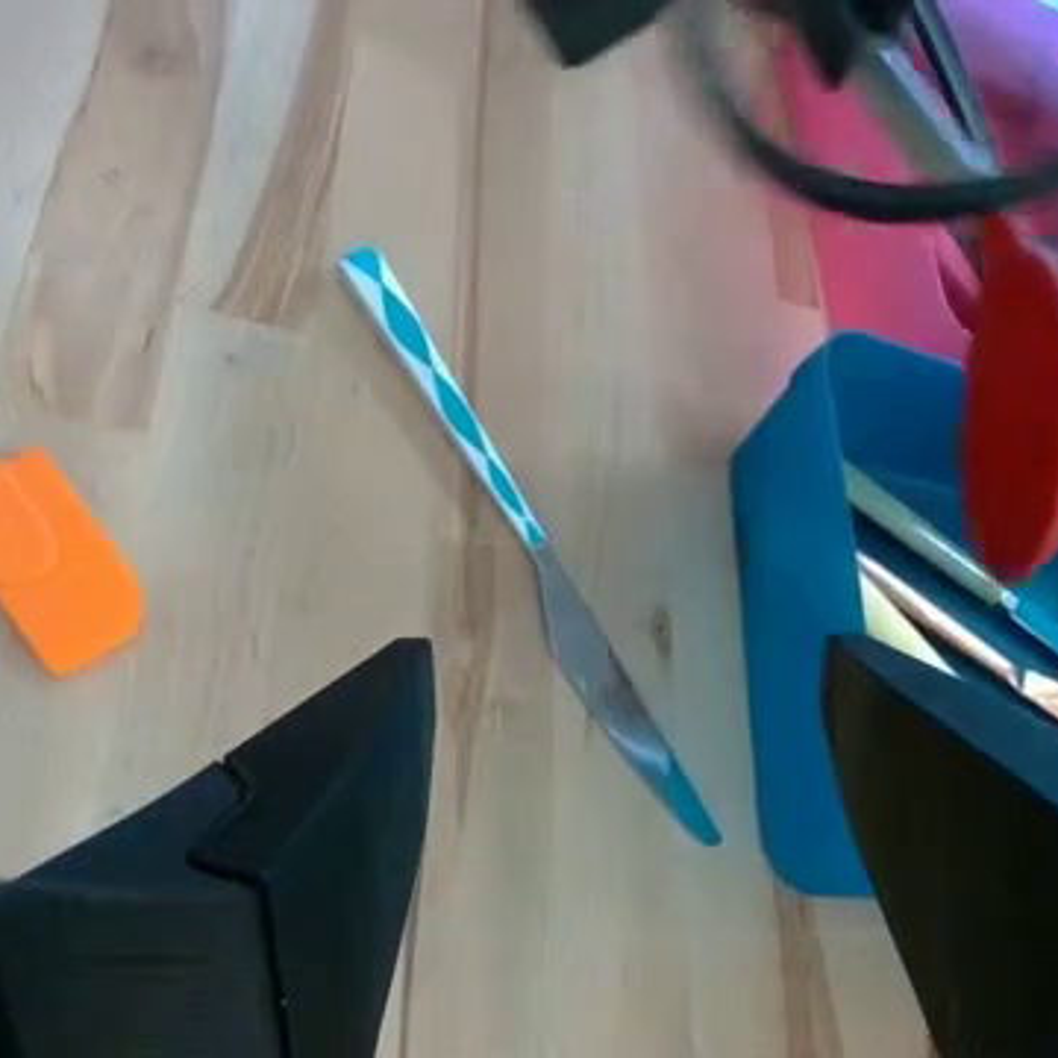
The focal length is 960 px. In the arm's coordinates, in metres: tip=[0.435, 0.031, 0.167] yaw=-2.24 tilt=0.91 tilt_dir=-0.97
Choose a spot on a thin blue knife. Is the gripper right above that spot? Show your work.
Thin blue knife: pixel (577, 642)
Going straight down, the gripper lands at: (357, 881)
Error right in the picture ≈ 0.064 m
Error up in the picture ≈ 0.077 m
Picture right, in the arm's axes = (cos(yaw), sin(yaw)) = (cos(-2.24), sin(-2.24)) = (-0.620, -0.784)
Picture up, in the arm's axes = (-sin(yaw), cos(yaw)) = (0.784, -0.620)
Move = error right · picture right + error up · picture up = 0.064 · (-0.620, -0.784) + 0.077 · (0.784, -0.620) = (0.021, -0.098) m
Target = tip + move = (0.435, 0.031) + (0.021, -0.098) = (0.456, -0.067) m
Distance to move = √(0.021² + (-0.098)²) = 0.100 m
Lined up (within 0.02 m)? 0.100 ≥ 0.02, so no
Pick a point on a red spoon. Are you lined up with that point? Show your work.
Red spoon: pixel (1035, 383)
Going straight down, the gripper lands at: (357, 881)
Error right in the picture ≈ 0.143 m
Error up in the picture ≈ 0.116 m
Picture right, in the arm's axes = (cos(yaw), sin(yaw)) = (cos(-2.24), sin(-2.24)) = (-0.620, -0.784)
Picture up, in the arm's axes = (-sin(yaw), cos(yaw)) = (0.784, -0.620)
Move = error right · picture right + error up · picture up = 0.143 · (-0.620, -0.784) + 0.116 · (0.784, -0.620) = (0.002, -0.184) m
Target = tip + move = (0.435, 0.031) + (0.002, -0.184) = (0.437, -0.153) m
Distance to move = √(0.002² + (-0.184)²) = 0.184 m
Lined up (within 0.02 m)? 0.184 ≥ 0.02, so no
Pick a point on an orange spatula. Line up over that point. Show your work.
Orange spatula: pixel (22, 530)
Going straight down, the gripper lands at: (357, 881)
Error right in the picture ≈ -0.098 m
Error up in the picture ≈ 0.079 m
Picture right, in the arm's axes = (cos(yaw), sin(yaw)) = (cos(-2.24), sin(-2.24)) = (-0.620, -0.784)
Picture up, in the arm's axes = (-sin(yaw), cos(yaw)) = (0.784, -0.620)
Move = error right · picture right + error up · picture up = -0.098 · (-0.620, -0.784) + 0.079 · (0.784, -0.620) = (0.123, 0.028) m
Target = tip + move = (0.435, 0.031) + (0.123, 0.028) = (0.558, 0.059) m
Distance to move = √(0.123² + 0.028²) = 0.126 m
Lined up before the move (within 0.02 m)? 0.126 ≥ 0.02, so no
